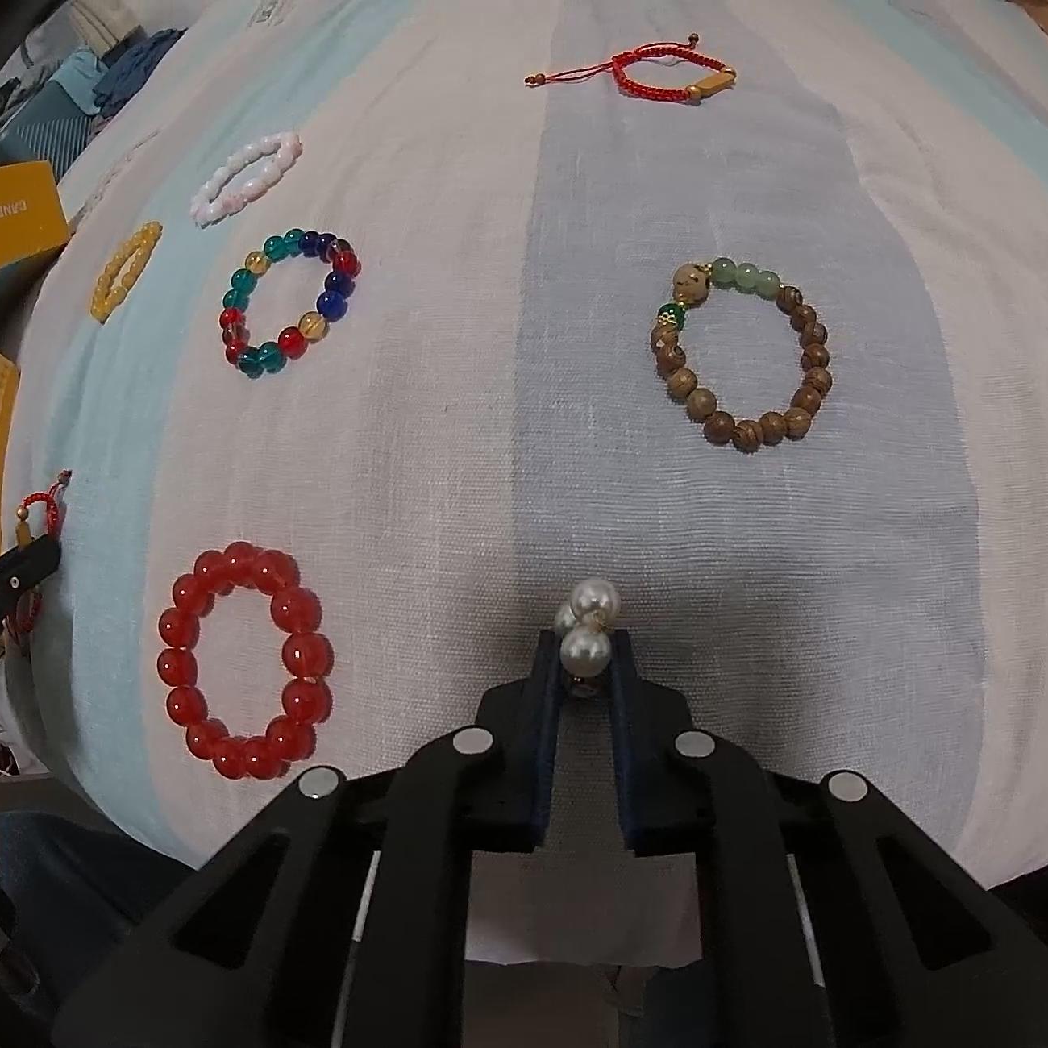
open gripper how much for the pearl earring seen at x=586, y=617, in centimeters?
1.4 cm

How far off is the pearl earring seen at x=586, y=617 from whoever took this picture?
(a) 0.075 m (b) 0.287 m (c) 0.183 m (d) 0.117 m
(d) 0.117 m

